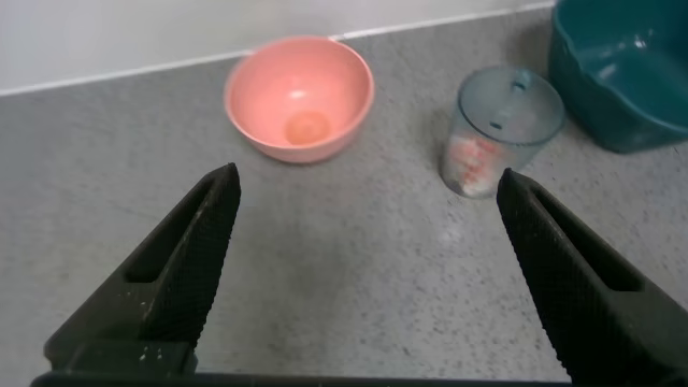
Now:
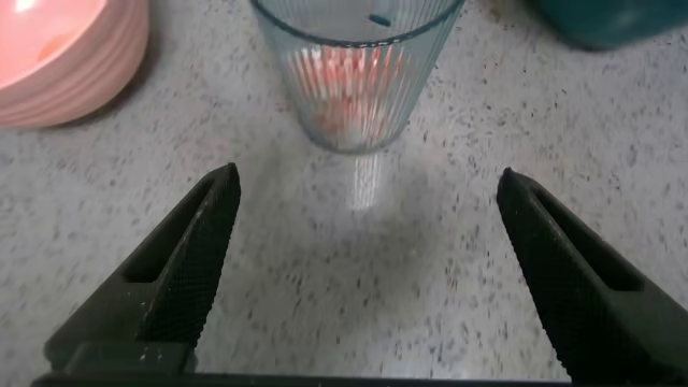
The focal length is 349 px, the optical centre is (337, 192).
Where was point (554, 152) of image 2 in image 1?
[595, 209]
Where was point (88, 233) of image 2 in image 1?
[314, 226]
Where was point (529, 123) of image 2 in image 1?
[580, 191]
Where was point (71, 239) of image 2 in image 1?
[304, 227]
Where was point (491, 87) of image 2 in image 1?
[555, 168]
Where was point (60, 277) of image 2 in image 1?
[299, 248]
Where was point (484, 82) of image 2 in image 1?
[551, 164]
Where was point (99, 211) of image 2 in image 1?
[320, 214]
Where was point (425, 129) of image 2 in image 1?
hidden
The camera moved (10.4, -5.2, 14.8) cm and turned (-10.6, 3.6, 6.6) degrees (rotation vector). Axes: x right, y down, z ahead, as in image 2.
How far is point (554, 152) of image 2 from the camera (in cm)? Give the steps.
In image 1: (595, 209)
Lens distortion: small
Without the rotation = (595, 209) rotated by (10.6, -3.6, -6.6) degrees = (563, 117)
Disparity in y = 117 - 152 = -35 px
Pixels from centre = 117 - 192 = -75 px
Depth = (focal length * move down - pixels from centre * move ahead) / disparity = (349 * (-5.2) - (-75) * 14.8) / (-35) = (-1814.8 - (-1110)) / (-35) = -704.8 / (-35) = 20.1 cm
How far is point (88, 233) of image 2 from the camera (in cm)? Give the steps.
In image 1: (314, 226)
Lens distortion: small
Without the rotation = (314, 226) rotated by (10.6, -3.6, -6.6) degrees = (292, 165)
Disparity in x = 292 - 88 = 204 px
Pixels from centre = 292 - 337 = -45 px
Depth = (focal length * move right - pixels from centre * move ahead) / disparity = (349 * 10.4 - (-45) * 14.8) / 204 = (3629.6 - (-666)) / 204 = 4295.6 / 204 = 21.1 cm
